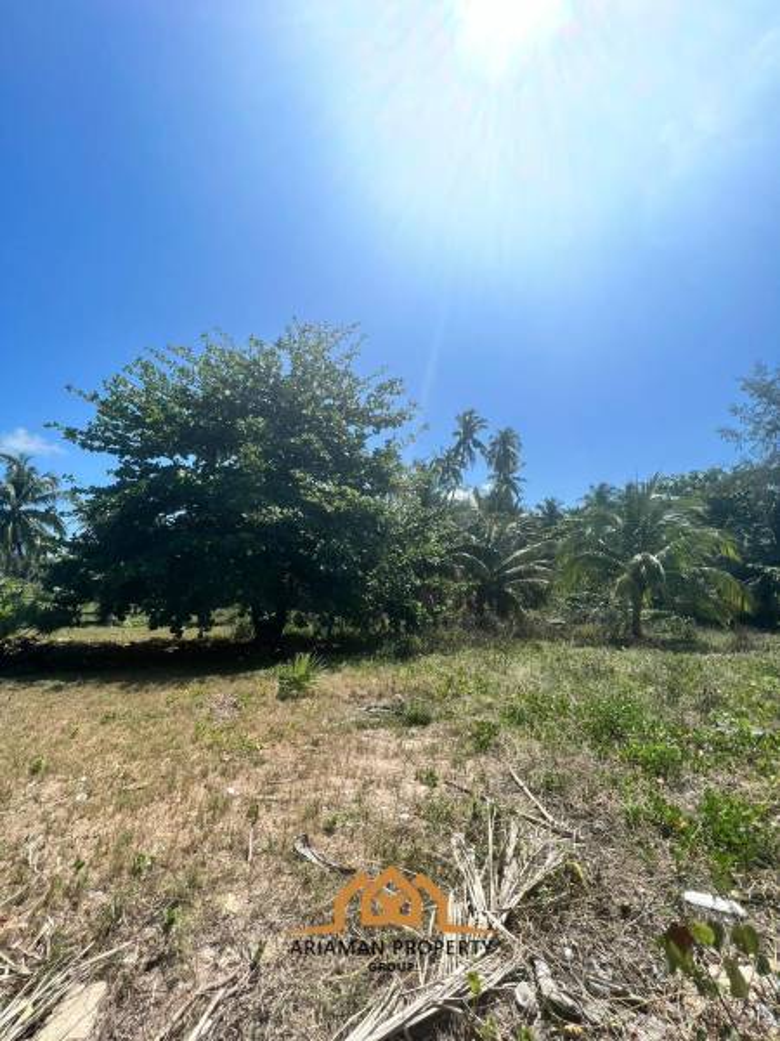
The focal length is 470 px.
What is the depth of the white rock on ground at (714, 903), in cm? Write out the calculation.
Edges: (681, 895), (746, 914)
True size ~ 37.0 cm
Apparent size = sqrt((746 - 681)**2 + (914 - 895)**2) = 68 px
Depth = focal length * true size / apparent size = 470 * 37.0 / 68 = 255.7 cm
